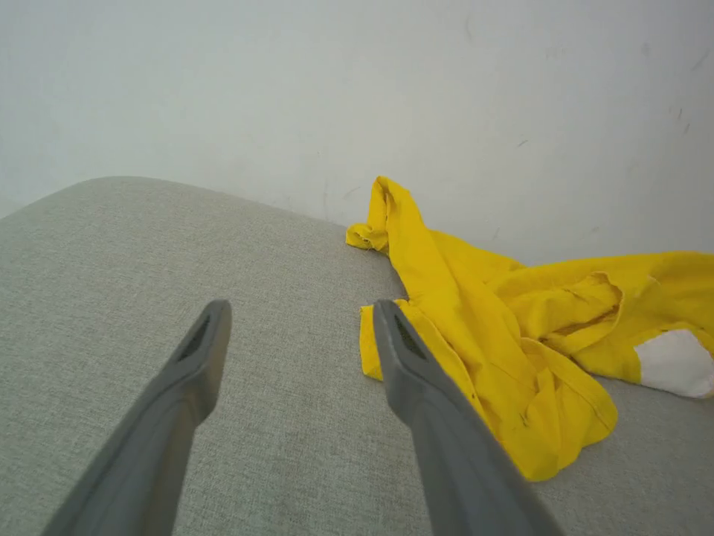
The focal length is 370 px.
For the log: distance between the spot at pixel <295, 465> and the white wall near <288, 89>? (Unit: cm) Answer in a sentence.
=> In the real scene, the spot at pixel <295, 465> and the white wall near <288, 89> are separated by 45.8 cm, point to point.
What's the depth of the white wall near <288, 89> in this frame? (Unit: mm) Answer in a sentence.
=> The distance between the lens and the white wall near <288, 89> is 483 mm.
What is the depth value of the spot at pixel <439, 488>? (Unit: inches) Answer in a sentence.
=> The depth of the spot at pixel <439, 488> is 2.6 in.
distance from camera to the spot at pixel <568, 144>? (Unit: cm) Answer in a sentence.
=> From the viewpoint of this photo, the spot at pixel <568, 144> is 49.4 cm away.
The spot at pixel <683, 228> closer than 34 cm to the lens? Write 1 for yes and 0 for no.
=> 0
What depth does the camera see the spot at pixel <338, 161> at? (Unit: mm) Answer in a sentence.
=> In this image, the depth of the spot at pixel <338, 161> is roughly 533 mm.
